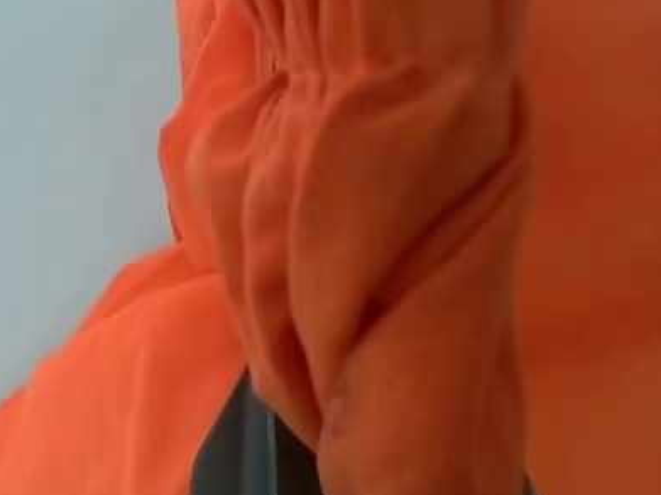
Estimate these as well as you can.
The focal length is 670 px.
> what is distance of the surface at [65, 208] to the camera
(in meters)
I'd say 0.243 m.
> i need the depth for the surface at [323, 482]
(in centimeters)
Looks like 6.2 cm.
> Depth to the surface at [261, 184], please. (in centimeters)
About 6.5 cm from the camera.
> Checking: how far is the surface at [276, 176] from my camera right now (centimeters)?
Maybe 6.5 cm.
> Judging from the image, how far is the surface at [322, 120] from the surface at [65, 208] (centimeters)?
~20.7 cm
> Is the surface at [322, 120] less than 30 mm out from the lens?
nope
